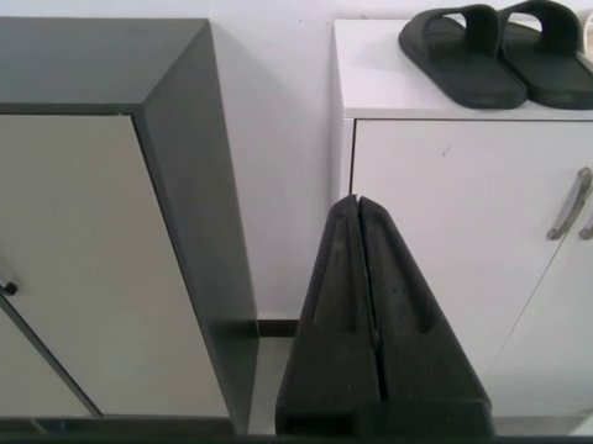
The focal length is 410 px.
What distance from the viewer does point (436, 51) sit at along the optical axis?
0.46 m

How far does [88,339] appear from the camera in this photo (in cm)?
65.8

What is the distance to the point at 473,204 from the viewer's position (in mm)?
459

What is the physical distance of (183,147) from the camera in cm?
50.8

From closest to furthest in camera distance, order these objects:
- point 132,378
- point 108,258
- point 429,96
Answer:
point 429,96, point 108,258, point 132,378

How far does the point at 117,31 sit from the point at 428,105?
44.3cm

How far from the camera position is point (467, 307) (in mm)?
591

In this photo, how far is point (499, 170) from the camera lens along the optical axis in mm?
427

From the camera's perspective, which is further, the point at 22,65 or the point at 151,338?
the point at 151,338

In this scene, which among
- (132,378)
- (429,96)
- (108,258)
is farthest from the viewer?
(132,378)

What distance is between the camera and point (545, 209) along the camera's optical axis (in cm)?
46.1

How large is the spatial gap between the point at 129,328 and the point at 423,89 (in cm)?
53.9

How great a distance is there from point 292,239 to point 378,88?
1.811ft

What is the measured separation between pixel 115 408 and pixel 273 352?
0.43m

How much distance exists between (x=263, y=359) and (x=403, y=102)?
0.90 metres

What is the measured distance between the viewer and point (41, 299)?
1.939ft

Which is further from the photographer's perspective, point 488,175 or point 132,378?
point 132,378

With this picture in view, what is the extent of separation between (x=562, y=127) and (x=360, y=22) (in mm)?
353

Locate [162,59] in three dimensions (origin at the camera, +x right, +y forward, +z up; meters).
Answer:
(-0.154, 0.478, 0.187)

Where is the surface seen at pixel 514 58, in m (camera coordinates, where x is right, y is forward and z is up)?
(0.249, 0.443, 0.187)

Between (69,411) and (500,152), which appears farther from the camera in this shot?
(69,411)

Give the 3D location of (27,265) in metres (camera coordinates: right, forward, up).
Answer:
(-0.348, 0.544, -0.057)

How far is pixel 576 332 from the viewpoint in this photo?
0.63 m
